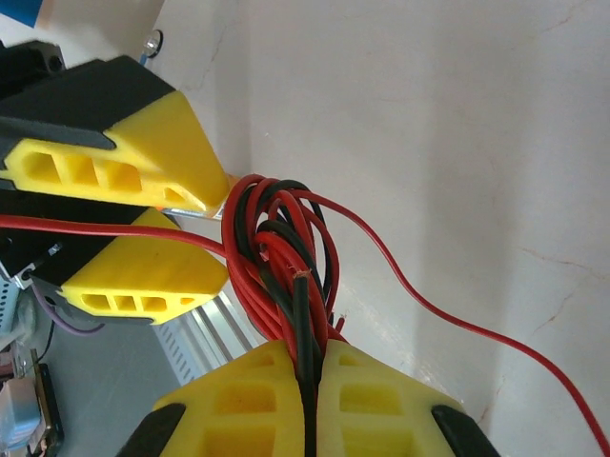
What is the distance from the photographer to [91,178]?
0.12 metres

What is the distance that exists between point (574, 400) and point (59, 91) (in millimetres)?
284

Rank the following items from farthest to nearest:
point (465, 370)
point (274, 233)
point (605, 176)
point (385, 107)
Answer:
point (385, 107) → point (465, 370) → point (605, 176) → point (274, 233)

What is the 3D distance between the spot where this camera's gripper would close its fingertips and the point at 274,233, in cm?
3.4

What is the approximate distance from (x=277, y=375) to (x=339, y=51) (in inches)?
13.40

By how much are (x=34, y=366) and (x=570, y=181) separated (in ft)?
2.86

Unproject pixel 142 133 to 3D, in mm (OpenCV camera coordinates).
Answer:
(-46, -27, 106)

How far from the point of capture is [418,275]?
0.907ft

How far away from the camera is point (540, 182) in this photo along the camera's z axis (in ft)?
0.77

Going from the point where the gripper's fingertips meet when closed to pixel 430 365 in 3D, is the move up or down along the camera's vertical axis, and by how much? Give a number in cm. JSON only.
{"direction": "down", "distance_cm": 6.3}

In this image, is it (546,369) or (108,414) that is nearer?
(546,369)

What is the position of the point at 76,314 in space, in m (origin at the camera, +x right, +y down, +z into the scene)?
(-0.099, 0.038, 0.162)

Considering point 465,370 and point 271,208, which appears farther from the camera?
point 465,370

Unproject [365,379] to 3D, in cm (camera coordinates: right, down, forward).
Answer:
(1.2, 2.9, 7.2)

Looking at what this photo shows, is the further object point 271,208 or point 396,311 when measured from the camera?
point 396,311

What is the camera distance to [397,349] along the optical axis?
27.9 cm

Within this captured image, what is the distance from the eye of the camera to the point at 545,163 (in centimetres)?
23.4

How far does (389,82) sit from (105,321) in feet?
0.89

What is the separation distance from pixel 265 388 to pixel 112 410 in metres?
0.57

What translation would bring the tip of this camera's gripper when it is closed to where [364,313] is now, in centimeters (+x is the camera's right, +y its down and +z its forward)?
(4.8, 3.5, 20.6)

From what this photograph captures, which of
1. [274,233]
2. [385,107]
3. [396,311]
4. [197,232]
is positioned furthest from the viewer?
[197,232]

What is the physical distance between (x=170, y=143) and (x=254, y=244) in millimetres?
42

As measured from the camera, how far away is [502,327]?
238 mm

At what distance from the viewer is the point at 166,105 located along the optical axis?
0.12m

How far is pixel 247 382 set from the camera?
0.07 m

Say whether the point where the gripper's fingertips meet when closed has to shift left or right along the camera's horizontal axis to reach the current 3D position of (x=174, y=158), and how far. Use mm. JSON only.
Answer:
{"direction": "left", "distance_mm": 40}

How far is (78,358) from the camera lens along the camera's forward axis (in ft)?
2.03
